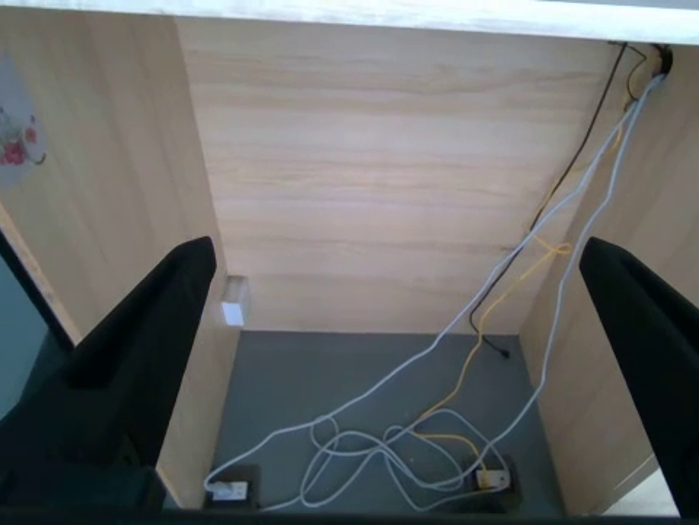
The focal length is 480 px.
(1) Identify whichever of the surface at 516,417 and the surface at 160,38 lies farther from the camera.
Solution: The surface at 516,417.
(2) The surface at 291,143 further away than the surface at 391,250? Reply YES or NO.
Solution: NO.
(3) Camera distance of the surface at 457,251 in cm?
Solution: 105.0 cm.
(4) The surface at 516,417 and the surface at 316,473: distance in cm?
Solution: 46.9 cm.
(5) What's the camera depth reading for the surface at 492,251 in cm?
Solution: 105.1 cm.
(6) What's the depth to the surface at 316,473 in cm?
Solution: 102.3 cm.
